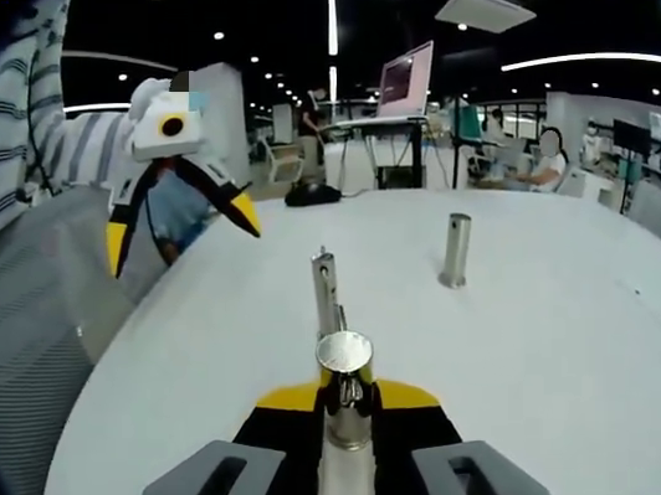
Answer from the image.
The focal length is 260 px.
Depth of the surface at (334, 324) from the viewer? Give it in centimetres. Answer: 16.4
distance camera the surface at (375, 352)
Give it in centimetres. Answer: 15.8
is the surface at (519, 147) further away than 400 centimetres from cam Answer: nope
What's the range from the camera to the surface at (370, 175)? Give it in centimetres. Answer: 188.3
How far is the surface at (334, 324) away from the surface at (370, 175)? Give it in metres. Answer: 1.839
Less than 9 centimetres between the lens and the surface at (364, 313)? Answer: nope
